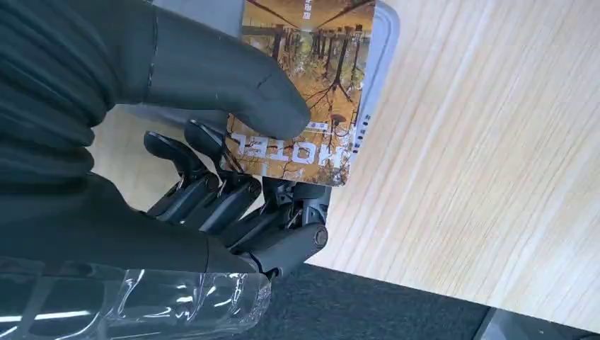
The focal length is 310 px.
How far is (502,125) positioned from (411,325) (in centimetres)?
127.5

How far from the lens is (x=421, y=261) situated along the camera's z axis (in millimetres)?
219

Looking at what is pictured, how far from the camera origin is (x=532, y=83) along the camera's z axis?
0.609 ft

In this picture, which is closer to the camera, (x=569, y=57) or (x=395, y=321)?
(x=569, y=57)

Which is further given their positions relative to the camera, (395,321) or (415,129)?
(395,321)

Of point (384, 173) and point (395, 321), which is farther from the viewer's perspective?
point (395, 321)

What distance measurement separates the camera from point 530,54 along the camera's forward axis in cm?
17.9

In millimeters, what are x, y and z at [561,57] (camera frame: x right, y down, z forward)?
(158, -70, 183)

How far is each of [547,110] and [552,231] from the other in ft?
0.318

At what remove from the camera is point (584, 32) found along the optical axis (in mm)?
181

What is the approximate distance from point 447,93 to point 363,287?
1.081 metres

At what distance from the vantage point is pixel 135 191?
190 millimetres

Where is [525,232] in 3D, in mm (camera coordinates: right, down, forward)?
(167, 45, 225)

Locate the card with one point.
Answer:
[306, 92]

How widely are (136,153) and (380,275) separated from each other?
0.181 m

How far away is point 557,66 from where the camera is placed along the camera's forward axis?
0.185m

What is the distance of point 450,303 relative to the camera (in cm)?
123.6

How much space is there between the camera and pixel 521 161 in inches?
8.00
